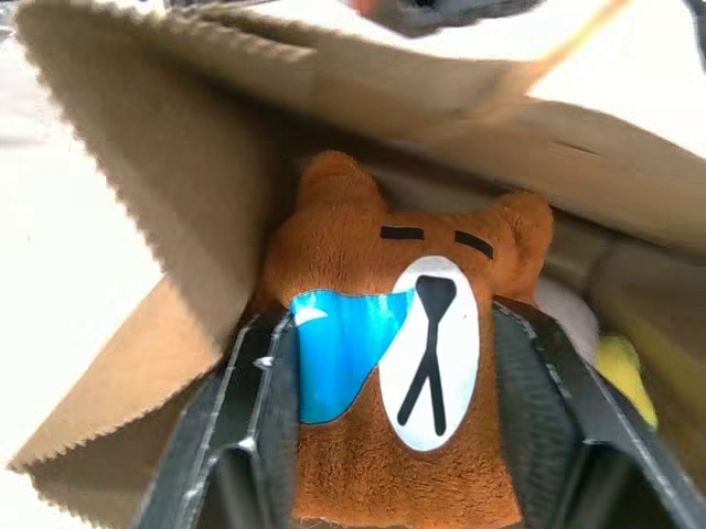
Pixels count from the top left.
Measured from the camera, the farther of the spot at pixel [483, 416] and the spot at pixel [536, 240] is the spot at pixel [536, 240].
Going straight from the spot at pixel [298, 433] to the spot at pixel [536, 240] covers 75 mm.
The range from the camera to the spot at pixel [361, 233] is 101 mm.
The spot at pixel [483, 416] and the spot at pixel [448, 405] are 8 mm apart.
